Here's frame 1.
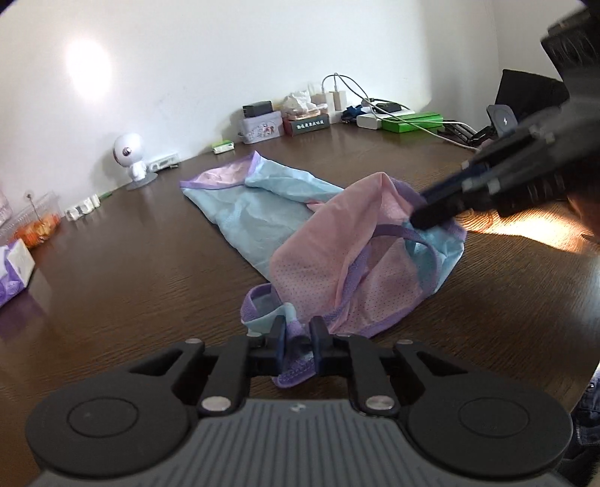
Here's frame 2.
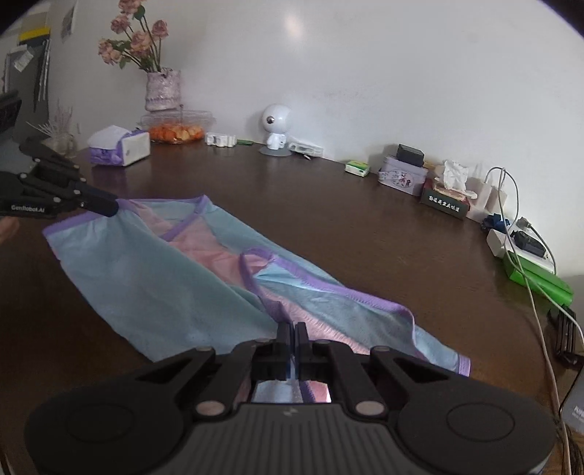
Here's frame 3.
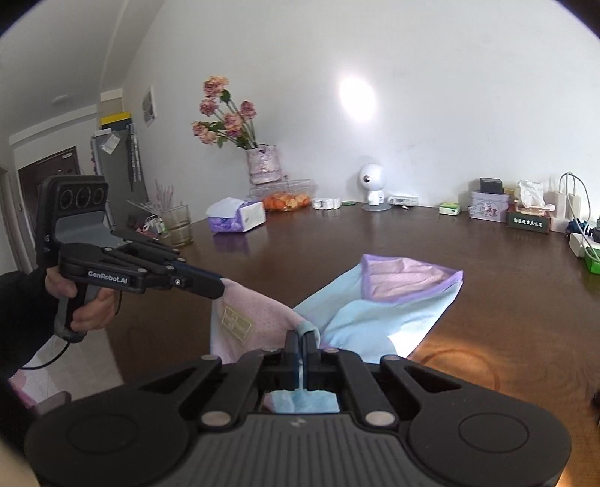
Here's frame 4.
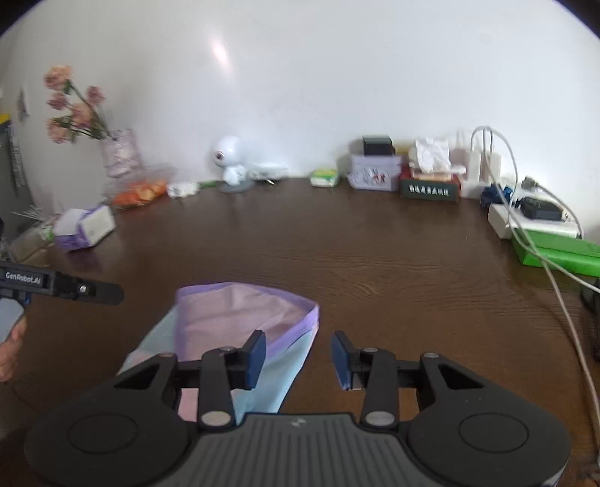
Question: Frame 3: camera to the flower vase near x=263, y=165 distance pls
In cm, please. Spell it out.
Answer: One hundred three centimetres.

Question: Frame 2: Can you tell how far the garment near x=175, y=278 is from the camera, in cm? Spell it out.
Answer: Twenty-three centimetres.

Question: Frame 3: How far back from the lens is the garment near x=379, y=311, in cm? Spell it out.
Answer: Twenty-nine centimetres.

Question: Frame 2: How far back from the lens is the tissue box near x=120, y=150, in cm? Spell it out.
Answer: Forty-eight centimetres.

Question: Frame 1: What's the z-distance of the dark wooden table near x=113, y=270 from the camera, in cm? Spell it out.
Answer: Twenty-nine centimetres.

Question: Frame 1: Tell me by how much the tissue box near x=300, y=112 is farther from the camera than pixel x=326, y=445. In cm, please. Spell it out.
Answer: Fifty-seven centimetres.

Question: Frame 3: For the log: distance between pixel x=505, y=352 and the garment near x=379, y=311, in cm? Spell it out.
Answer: Fourteen centimetres.

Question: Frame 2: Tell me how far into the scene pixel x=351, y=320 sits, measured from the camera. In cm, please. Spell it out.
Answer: Twenty-three centimetres.

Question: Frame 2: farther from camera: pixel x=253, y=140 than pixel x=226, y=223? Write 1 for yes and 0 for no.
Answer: 1

